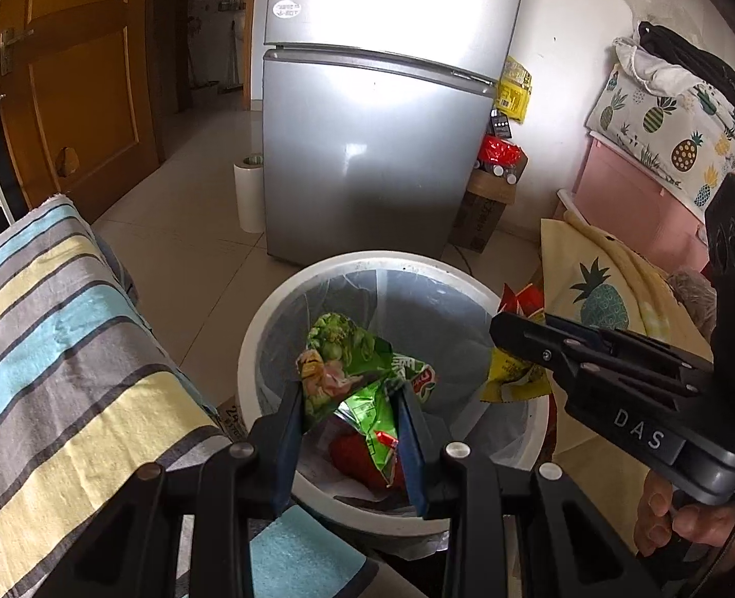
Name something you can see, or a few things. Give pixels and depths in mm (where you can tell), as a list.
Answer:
- striped table (43, 366)
- lined white trash bin (269, 325): 235 mm
- crumpled green snack bag (352, 366): 121 mm

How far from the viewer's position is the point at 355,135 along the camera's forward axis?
1.948ft

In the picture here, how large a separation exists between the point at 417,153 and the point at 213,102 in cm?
276.0

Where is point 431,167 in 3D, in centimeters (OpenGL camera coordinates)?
(13.8, 27.7, -61.9)

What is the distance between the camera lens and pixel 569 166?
98.1 centimetres

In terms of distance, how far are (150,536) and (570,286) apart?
62.1 cm

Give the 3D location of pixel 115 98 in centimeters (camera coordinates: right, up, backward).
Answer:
(-104.9, 87.5, -81.1)

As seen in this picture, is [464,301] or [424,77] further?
[424,77]

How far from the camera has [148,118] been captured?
1.069 metres

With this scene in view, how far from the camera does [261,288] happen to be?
33.70 inches

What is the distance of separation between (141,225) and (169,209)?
14.1 cm

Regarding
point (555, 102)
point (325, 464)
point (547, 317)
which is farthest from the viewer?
point (555, 102)

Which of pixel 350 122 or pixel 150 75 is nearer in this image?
pixel 350 122

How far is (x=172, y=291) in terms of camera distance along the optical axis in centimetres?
80.0

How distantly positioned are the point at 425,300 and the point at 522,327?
18.0 cm

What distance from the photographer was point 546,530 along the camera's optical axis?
4.7 centimetres

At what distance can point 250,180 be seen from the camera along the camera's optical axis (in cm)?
86.5

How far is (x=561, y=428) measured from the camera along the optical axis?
412mm
